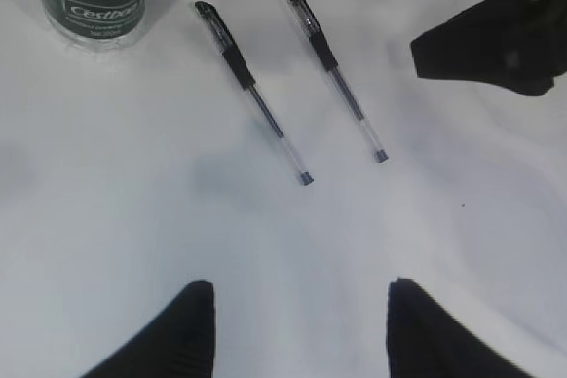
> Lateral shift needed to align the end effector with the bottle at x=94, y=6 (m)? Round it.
left by 0.11 m
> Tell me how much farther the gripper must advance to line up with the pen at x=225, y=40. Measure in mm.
257 mm
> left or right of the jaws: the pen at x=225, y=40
left
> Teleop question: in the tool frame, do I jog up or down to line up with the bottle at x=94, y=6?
up
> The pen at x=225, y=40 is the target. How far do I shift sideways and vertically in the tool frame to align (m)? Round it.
left by 0.05 m / up by 0.05 m
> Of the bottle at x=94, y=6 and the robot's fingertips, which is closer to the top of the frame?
the bottle at x=94, y=6
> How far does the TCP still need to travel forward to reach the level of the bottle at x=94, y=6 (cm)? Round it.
17 cm
